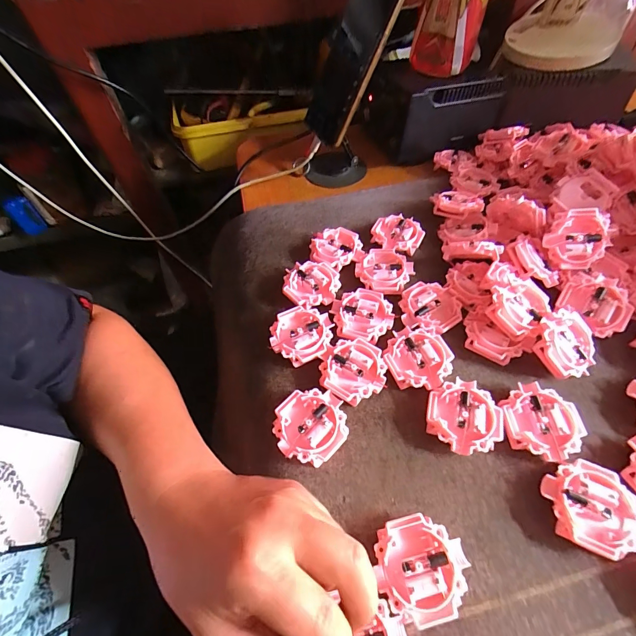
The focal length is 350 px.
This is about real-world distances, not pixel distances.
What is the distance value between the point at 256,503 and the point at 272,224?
29.6cm

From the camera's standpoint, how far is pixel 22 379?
235mm

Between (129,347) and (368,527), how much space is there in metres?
0.234

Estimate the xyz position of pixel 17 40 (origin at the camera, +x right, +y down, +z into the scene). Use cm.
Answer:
(-32.7, -30.2, 38.0)

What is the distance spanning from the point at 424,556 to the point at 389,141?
1.514 ft

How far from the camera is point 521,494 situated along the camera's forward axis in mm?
239

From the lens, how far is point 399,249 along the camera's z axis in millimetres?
360

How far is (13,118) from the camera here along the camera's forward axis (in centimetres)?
65.4

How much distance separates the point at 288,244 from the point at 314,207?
6.9cm

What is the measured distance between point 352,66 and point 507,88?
0.200 meters

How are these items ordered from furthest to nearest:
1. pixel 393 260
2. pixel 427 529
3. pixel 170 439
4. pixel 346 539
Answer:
pixel 393 260, pixel 170 439, pixel 427 529, pixel 346 539

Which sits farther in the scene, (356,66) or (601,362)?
(356,66)

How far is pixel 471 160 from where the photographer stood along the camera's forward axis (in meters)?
0.447

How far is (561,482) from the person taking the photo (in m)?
0.231

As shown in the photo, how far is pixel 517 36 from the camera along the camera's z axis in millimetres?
474

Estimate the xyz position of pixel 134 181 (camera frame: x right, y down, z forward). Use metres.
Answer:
(-0.297, -0.221, 0.564)

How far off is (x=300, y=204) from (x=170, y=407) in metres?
0.272

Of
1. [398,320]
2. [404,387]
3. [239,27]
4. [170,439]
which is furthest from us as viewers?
[239,27]

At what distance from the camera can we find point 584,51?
447 mm

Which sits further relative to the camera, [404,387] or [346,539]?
[404,387]

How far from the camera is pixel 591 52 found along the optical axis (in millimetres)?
441

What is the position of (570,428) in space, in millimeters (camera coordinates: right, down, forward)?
(180, 79, 249)

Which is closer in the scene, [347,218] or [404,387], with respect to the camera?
[404,387]
